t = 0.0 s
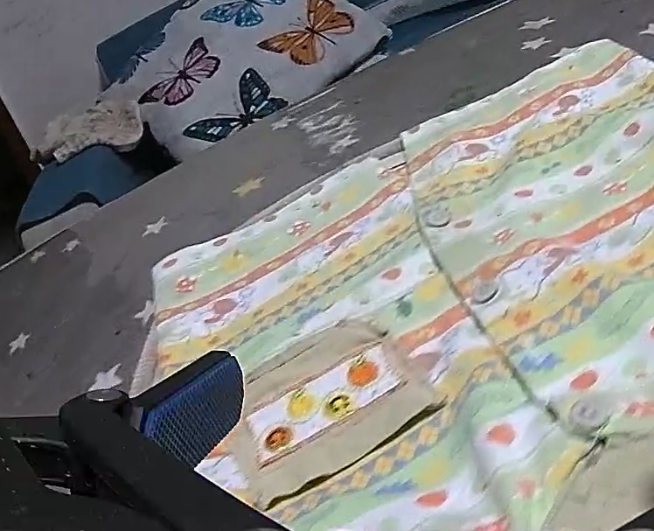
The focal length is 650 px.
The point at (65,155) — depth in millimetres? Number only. 1408
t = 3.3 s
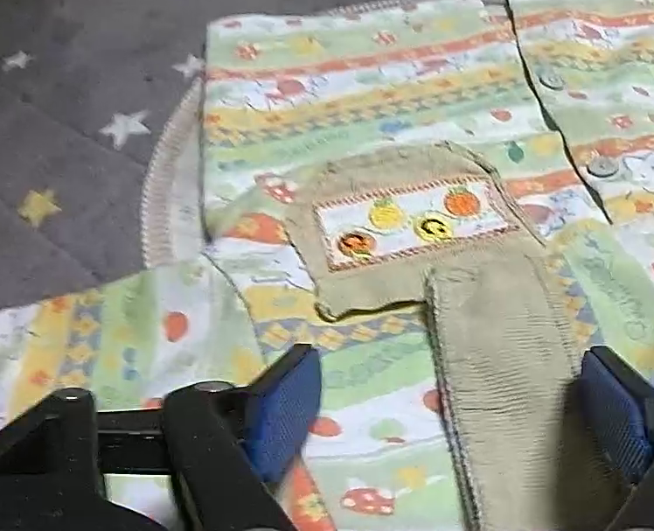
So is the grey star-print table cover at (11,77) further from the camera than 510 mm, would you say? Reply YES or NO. NO
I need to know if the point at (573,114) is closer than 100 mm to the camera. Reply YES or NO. NO
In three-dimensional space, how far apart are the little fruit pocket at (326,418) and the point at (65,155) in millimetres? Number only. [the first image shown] 1338
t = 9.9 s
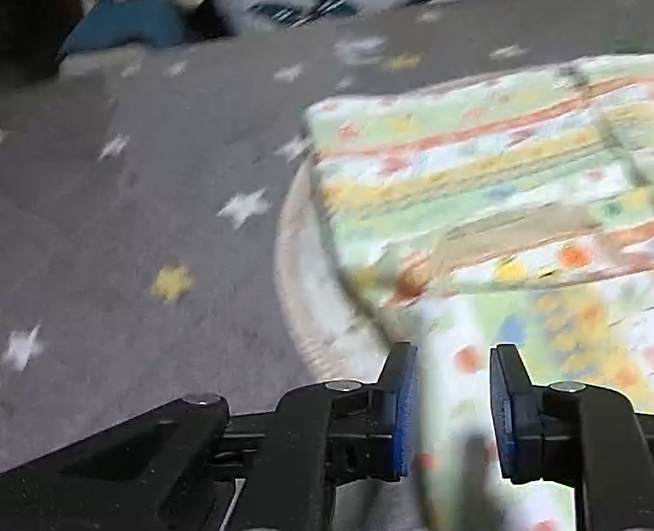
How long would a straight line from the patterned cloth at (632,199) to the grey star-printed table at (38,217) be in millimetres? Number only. 325
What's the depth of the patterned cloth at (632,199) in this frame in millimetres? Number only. 275
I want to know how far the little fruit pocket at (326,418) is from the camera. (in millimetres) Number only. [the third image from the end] 255
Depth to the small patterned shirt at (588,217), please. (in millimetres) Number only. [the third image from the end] 280
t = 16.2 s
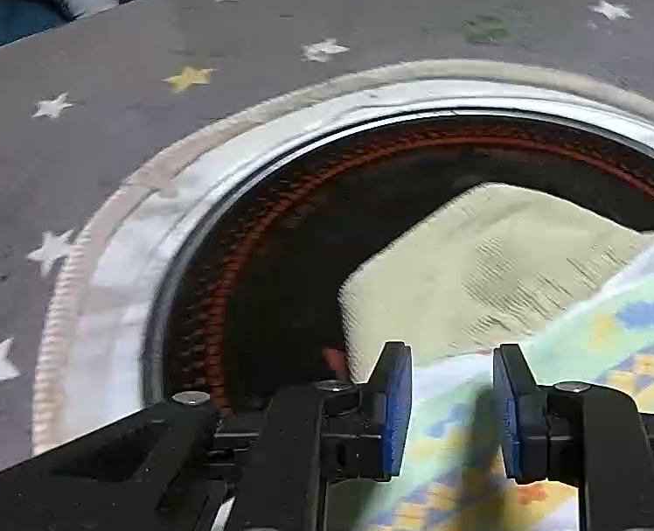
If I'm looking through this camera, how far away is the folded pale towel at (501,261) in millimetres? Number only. 210
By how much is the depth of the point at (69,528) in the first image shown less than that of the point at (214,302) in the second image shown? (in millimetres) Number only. 137
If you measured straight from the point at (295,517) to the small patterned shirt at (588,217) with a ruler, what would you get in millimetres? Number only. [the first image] 182
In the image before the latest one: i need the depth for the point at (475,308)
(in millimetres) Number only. 219
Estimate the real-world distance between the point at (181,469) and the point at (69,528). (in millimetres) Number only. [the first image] 21
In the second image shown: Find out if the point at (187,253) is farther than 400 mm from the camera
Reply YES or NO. NO
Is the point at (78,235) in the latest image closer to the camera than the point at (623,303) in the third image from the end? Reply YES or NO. NO
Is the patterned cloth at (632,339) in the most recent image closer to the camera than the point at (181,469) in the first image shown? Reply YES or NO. NO
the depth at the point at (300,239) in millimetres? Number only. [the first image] 382
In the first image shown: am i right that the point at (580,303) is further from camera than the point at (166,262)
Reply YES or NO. NO
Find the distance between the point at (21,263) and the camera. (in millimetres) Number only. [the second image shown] 236
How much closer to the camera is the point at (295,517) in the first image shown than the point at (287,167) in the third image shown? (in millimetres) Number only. 135
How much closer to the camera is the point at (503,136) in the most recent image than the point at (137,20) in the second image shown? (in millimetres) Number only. 106
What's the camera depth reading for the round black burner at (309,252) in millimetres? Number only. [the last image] 250
